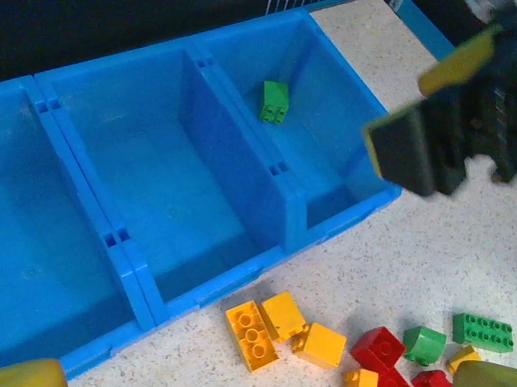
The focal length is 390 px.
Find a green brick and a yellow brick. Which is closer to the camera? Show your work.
Green brick: at (489, 334), depth ≈ 43.9 cm
Yellow brick: at (318, 344), depth ≈ 38.2 cm
Depths: 38.2 < 43.9
Closer: yellow brick
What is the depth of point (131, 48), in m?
0.53
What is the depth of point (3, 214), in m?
0.39
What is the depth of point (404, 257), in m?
0.48
